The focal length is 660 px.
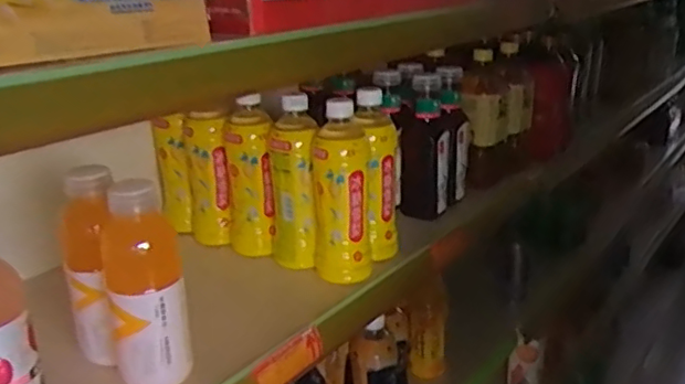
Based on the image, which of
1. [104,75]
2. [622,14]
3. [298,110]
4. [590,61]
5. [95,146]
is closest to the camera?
[104,75]

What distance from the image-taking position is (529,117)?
110.5cm

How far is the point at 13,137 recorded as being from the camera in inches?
16.53

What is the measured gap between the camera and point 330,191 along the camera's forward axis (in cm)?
72.8

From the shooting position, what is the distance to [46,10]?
0.425 meters

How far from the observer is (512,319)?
52.68 inches

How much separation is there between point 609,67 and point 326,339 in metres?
1.194

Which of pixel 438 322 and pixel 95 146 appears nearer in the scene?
pixel 95 146

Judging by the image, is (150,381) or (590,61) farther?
(590,61)

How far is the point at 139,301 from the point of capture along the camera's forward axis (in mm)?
549

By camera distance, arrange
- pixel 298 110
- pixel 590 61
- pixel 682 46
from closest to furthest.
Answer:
pixel 298 110 → pixel 590 61 → pixel 682 46

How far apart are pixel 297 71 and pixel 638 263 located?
5.996ft

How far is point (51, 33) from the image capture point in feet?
1.457

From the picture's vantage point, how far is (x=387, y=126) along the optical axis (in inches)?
30.66

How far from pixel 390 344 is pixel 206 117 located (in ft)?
1.248

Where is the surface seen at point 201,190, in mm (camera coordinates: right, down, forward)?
(-188, -2, 875)

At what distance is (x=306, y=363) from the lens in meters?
0.673

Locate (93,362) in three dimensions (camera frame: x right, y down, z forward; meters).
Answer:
(-0.235, 0.161, 0.619)

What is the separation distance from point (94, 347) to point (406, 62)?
0.602 metres

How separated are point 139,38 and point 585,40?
111.5 cm

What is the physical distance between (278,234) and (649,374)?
2.165 meters

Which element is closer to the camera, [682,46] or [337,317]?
[337,317]

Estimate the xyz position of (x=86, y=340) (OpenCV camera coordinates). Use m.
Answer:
(-0.236, 0.137, 0.606)
